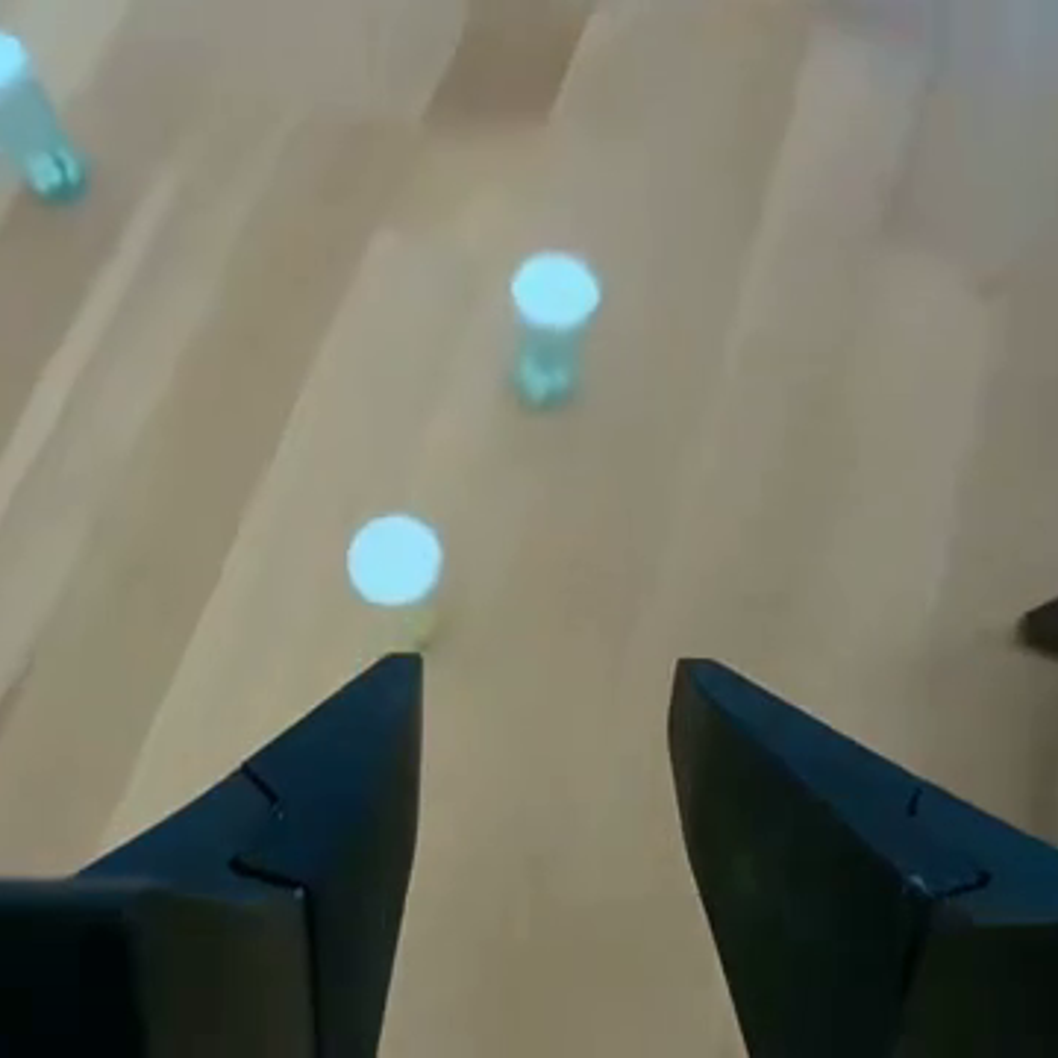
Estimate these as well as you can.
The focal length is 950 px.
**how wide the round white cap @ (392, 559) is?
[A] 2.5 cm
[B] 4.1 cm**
A

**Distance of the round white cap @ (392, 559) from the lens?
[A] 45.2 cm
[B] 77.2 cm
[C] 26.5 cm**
C

